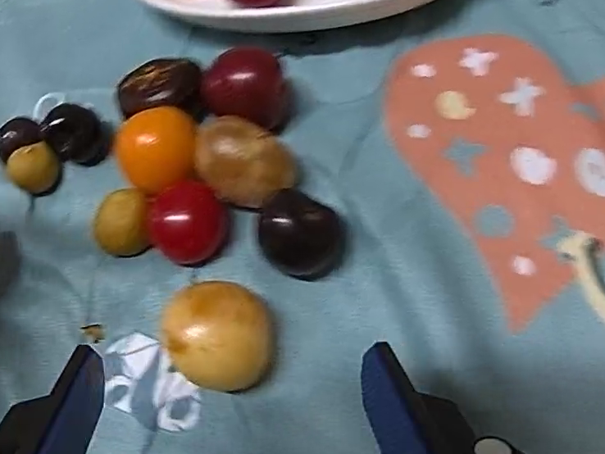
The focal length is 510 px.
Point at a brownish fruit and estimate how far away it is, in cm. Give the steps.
Position in the image: (240, 158)
Opposite edges: (214, 188), (269, 133)
Size in the image = √((269 - 214)² + (188 - 133)²) = 78 px
Physical size ≈ 3.0 cm
Distance from the camera = focal length · physical size / size in the image = 510 · 3.0 / 78 = 19.6 cm
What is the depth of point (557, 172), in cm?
16.8
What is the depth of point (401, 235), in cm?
17.7
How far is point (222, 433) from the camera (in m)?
0.164
